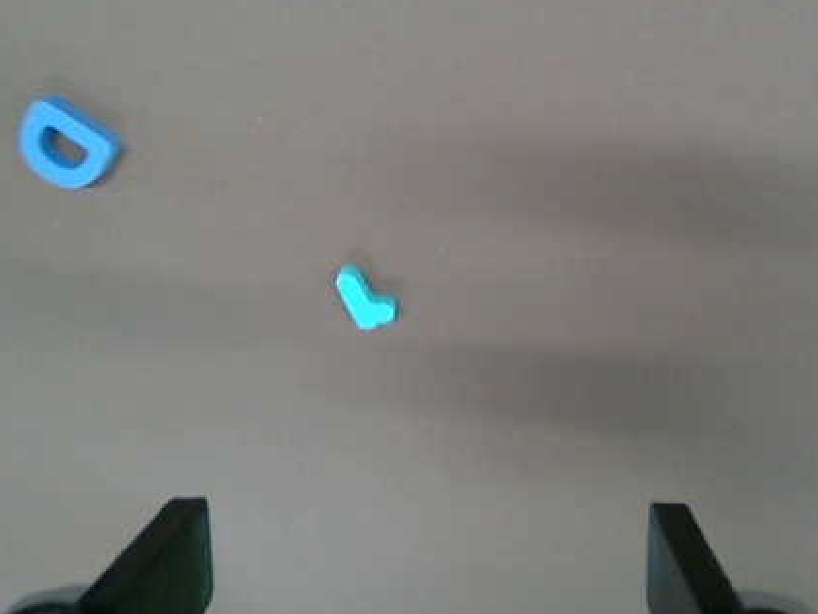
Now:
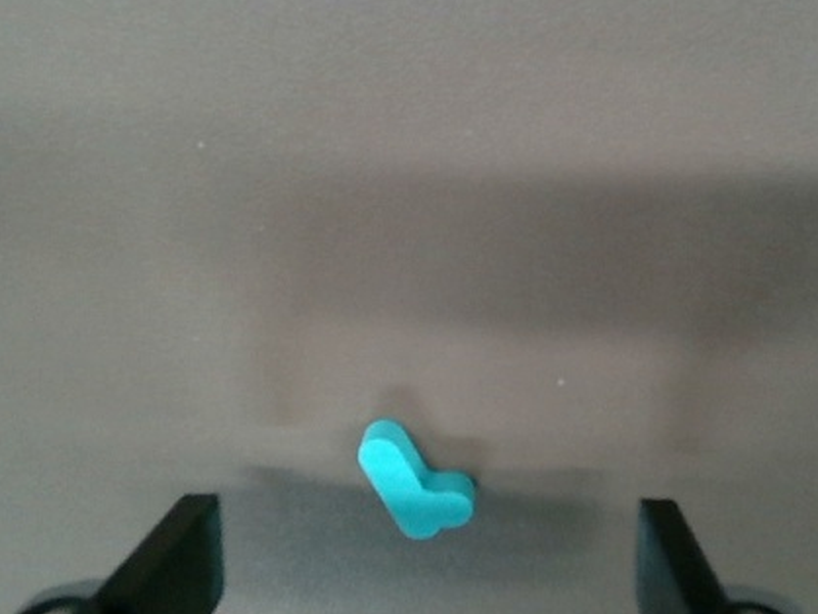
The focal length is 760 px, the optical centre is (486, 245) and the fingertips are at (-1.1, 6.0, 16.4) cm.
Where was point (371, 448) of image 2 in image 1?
[342, 279]
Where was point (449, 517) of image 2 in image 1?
[381, 317]
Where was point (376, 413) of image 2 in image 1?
[346, 261]
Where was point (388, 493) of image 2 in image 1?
[350, 303]
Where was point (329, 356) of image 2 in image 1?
[321, 230]
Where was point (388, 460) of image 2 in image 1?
[350, 285]
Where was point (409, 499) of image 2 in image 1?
[361, 307]
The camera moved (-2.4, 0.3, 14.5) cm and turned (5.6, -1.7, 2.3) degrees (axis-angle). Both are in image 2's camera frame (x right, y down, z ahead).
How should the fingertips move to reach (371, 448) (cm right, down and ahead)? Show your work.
Match in image 1: (342, 279)
Lens distortion: small
Without the rotation = (342, 279) rotated by (-5.6, 1.7, -2.3) degrees = (367, 359)
Disparity in y = 359 - 448 = -89 px
Pixels from centre = 359 - 245 = 114 px
Depth = (focal length * move down - pixels from centre * move ahead) / disparity = (760 * 0.3 - 114 * 14.5) / (-89) = (228 - 1653) / (-89) = -1425 / (-89) = 16.0 cm
Right of the camera = (x - centre x) * depth / focal length = (371 - 486) * 16.0 / 760 = -2.4 cm
Down from the camera = (y - centre y) * depth / focal length = (448 - 245) * 16.0 / 760 = 4.3 cm
From the fingertips = (right, down, depth) - fingertips = (-2.4, 4.3, 16.0) - (-1.1, 6.0, 16.4) = (-1.3, -1.7, -0.4) cm
Between the fingers? maybe
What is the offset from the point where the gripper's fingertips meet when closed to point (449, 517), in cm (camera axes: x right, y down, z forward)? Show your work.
Match in image 1: (381, 317)
Lens distortion: small
Without the rotation = (381, 317) rotated by (-5.6, 1.7, -2.3) degrees = (407, 396)
Disparity in y = 396 - 517 = -121 px
Pixels from centre = 396 - 245 = 151 px
Depth = (focal length * move down - pixels from centre * move ahead) / disparity = (760 * 0.3 - 151 * 14.5) / (-121) = (228 - 2189.5) / (-121) = -1961.5 / (-121) = 16.2 cm
Right of the camera = (x - centre x) * depth / focal length = (449 - 486) * 16.2 / 760 = -0.8 cm
Down from the camera = (y - centre y) * depth / focal length = (517 - 245) * 16.2 / 760 = 5.8 cm
From the fingertips = (right, down, depth) - fingertips = (-0.8, 5.8, 16.2) - (-1.1, 6.0, 16.4) = (0.3, -0.2, -0.2) cm
Between the fingers? yes
